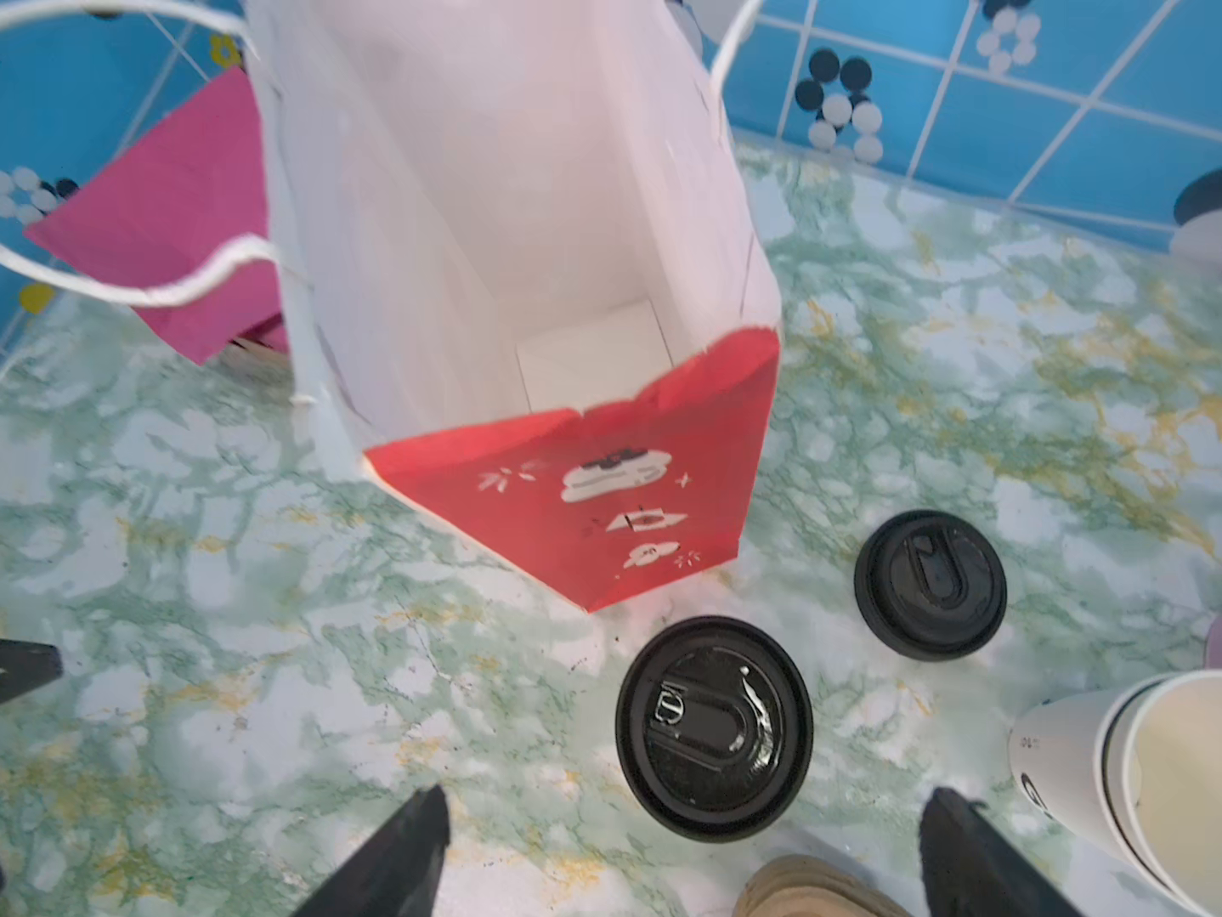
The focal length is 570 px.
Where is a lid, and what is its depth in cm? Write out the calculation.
Pixel: (715, 720)
Opposite edges: (616, 729), (811, 729)
Span in the image = 811 − 616 = 195 px
Physical span ≈ 8.5 cm
Distance = focal length × physical span / span in the image = 570 × 8.5 / 195 = 24.8 cm
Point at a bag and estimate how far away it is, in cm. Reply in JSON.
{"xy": [478, 108], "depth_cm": 28.0}
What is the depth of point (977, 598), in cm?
34.2
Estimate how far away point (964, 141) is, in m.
0.45
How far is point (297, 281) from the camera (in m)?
0.18
